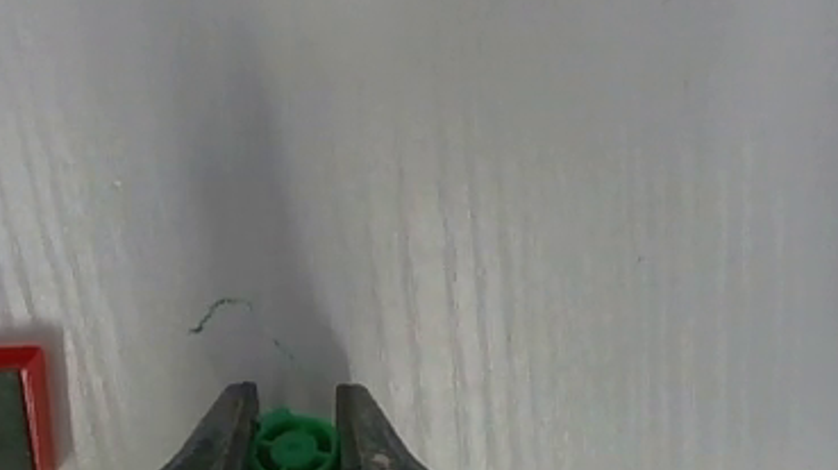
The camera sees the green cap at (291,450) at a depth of 128 mm.
